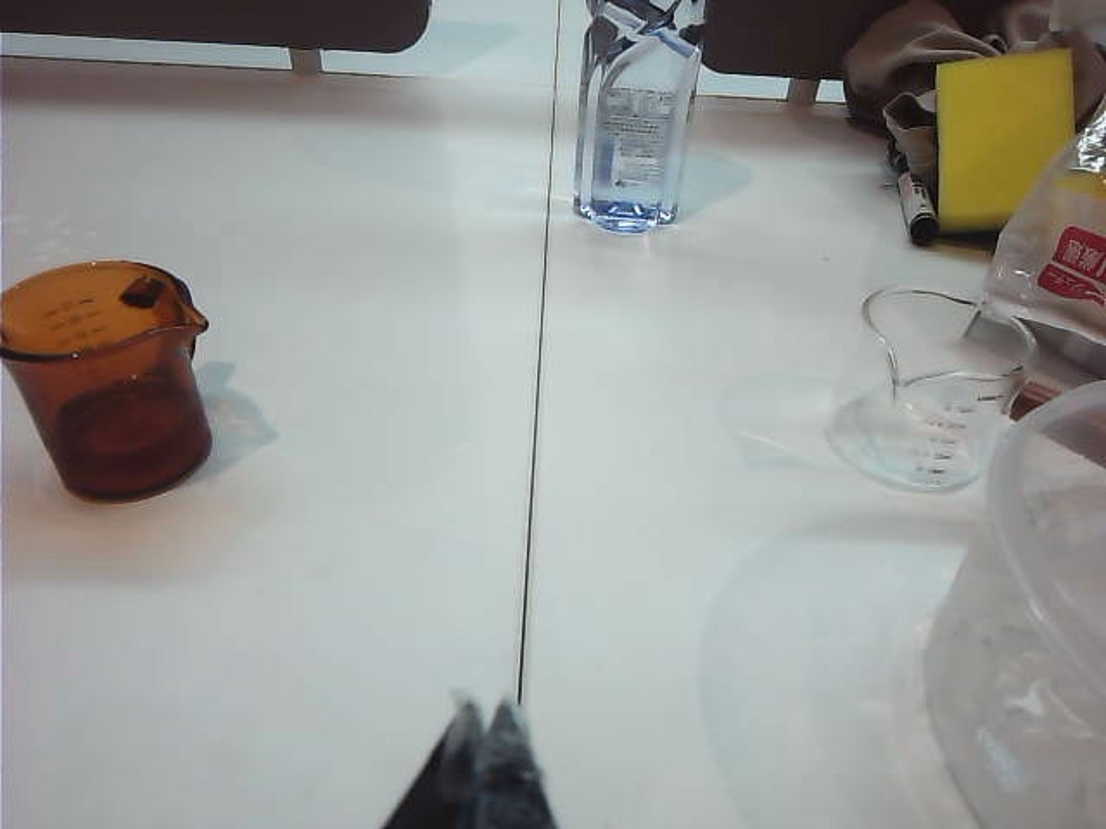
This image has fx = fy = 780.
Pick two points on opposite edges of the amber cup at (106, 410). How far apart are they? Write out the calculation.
Real span ≈ 8.2 cm
Edge pixels: (100, 261), (110, 499)
Apparent span = sqrt((110 - 100)^2 + (499 - 261)^2) = 238 px
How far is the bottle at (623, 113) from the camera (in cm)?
41.5
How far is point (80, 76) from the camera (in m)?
0.606
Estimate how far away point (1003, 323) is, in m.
0.377
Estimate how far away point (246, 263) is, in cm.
39.6
